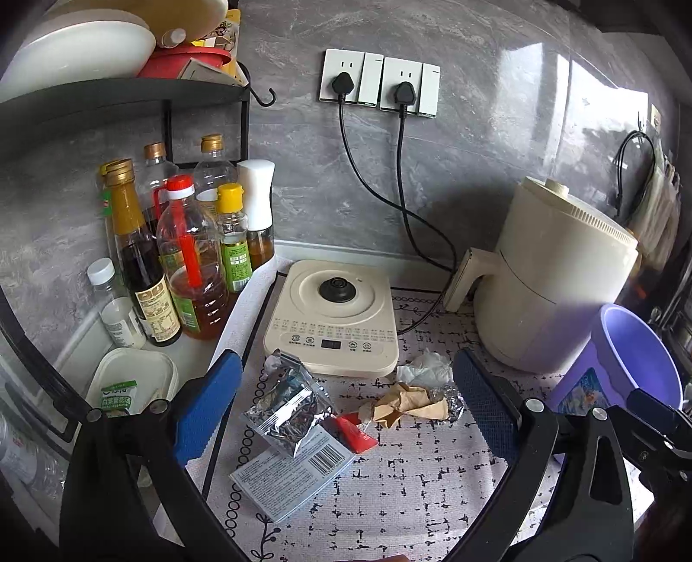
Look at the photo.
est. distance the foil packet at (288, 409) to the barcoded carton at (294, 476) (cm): 6.8
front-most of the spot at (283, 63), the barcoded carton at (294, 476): barcoded carton at (294, 476)
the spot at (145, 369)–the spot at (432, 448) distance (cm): 35.8
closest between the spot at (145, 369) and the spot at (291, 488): spot at (291, 488)
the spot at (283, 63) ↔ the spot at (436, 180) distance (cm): 31.2
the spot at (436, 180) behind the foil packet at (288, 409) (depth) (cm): 17.1
